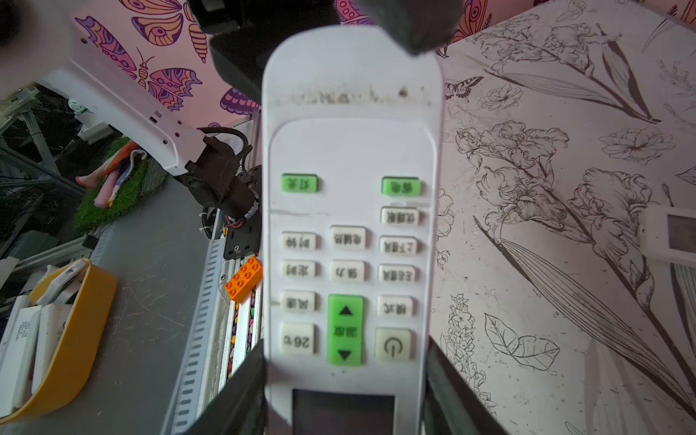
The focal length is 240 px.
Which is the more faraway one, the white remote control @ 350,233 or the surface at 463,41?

The surface at 463,41.

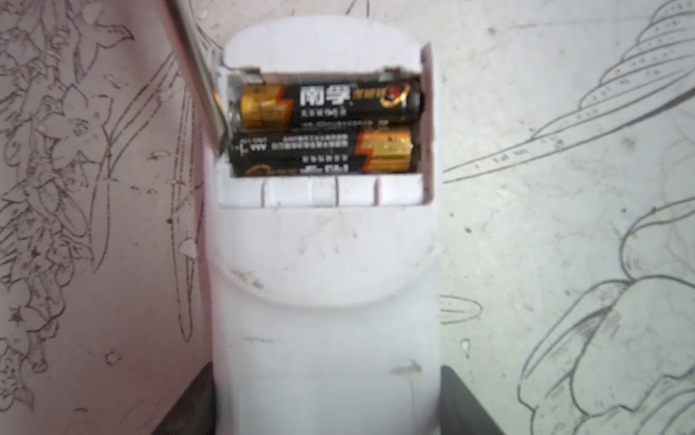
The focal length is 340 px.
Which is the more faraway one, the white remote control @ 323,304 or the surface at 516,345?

The surface at 516,345.

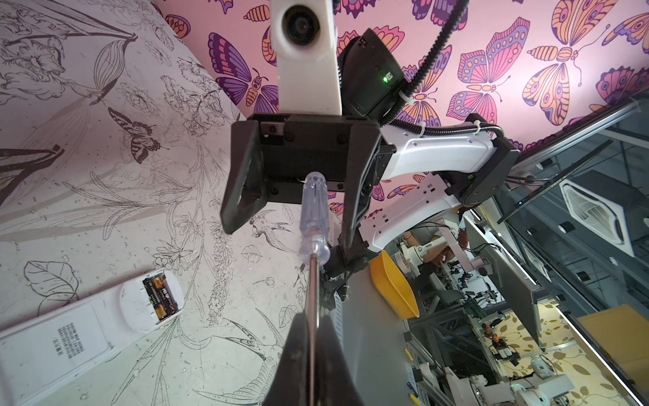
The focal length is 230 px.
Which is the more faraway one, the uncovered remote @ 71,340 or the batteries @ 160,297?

The batteries.

